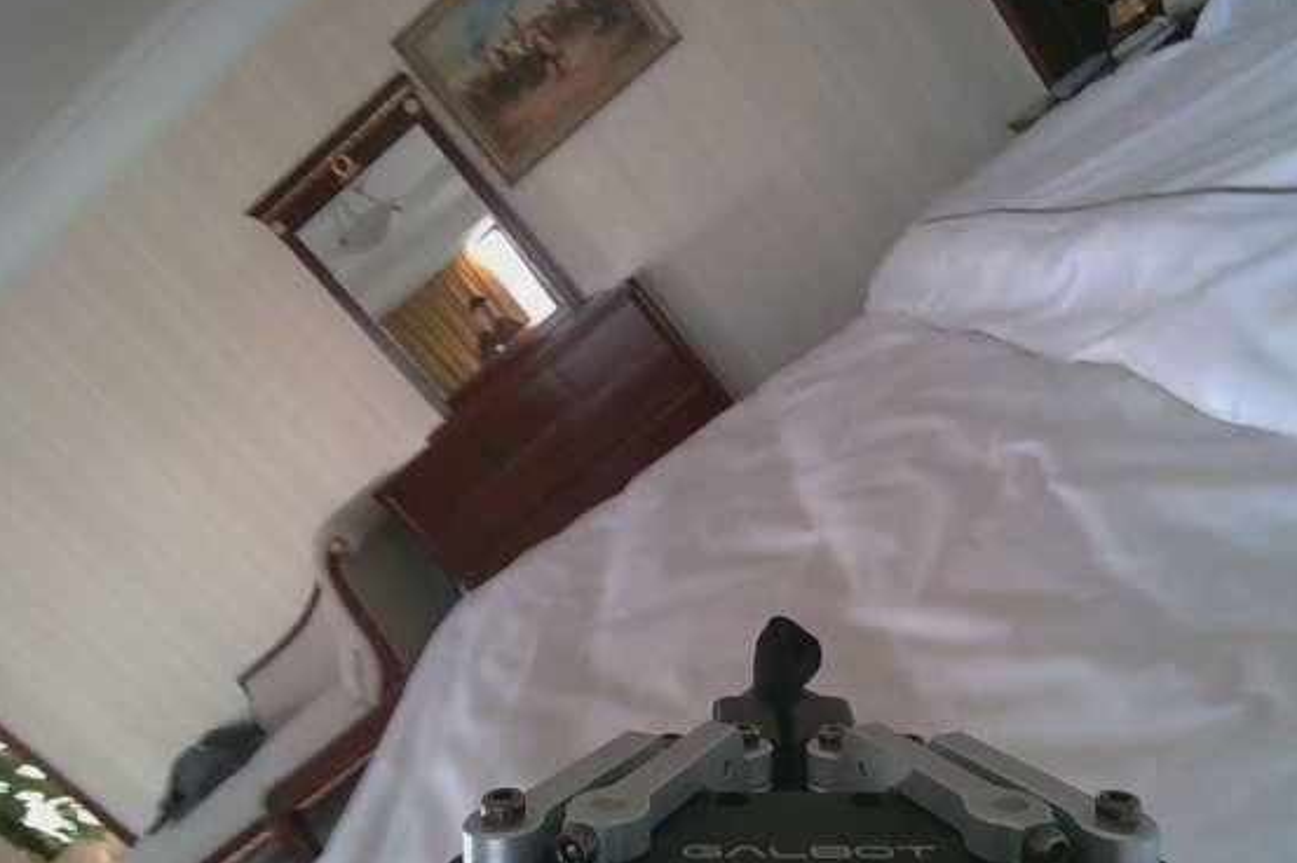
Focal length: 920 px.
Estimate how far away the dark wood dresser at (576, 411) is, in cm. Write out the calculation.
Real span ≈ 112.5 cm
Endpoints: (421, 531), (677, 334)
Span in the image = √((677 - 421)² + (531 - 334)²) = 323 px
Distance = focal length · real span / span in the image = 920 · 112.5 / 323 = 320.4 cm
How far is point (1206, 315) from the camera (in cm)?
59.3
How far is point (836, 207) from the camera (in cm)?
338.1
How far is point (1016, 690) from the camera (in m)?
0.50
